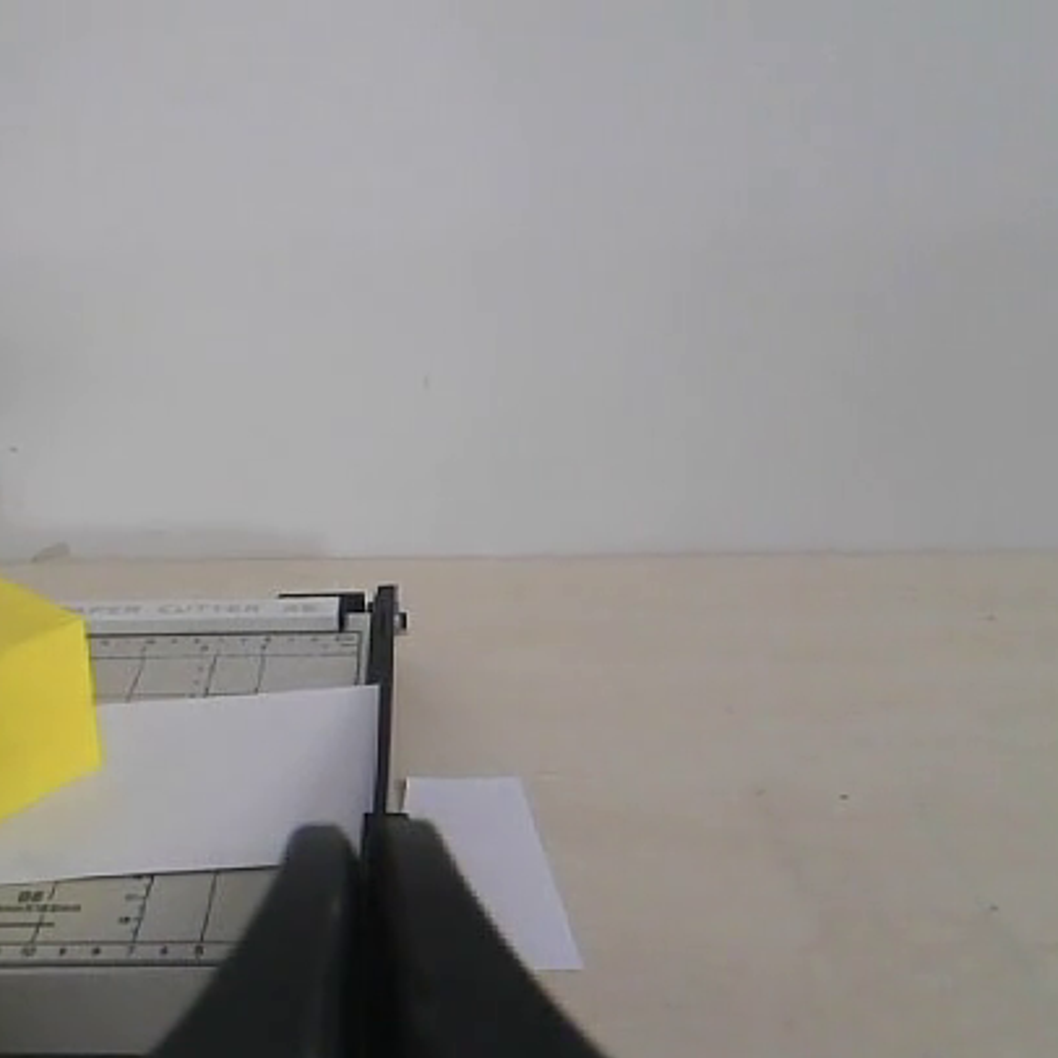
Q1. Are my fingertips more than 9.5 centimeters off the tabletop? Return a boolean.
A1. true

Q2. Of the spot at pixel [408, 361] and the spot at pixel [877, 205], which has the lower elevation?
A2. the spot at pixel [408, 361]

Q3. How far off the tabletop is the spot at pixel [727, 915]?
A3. about 0.0 centimeters

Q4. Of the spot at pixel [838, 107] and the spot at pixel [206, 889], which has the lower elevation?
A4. the spot at pixel [206, 889]

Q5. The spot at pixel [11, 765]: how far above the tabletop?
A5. about 5.2 centimeters

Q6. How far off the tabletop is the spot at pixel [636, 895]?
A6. about 0.0 centimeters

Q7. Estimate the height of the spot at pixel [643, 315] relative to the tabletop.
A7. about 13.2 centimeters

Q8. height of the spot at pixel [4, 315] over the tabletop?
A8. about 13.7 centimeters

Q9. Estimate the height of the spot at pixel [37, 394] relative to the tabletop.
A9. about 9.5 centimeters

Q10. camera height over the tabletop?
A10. about 29.4 centimeters

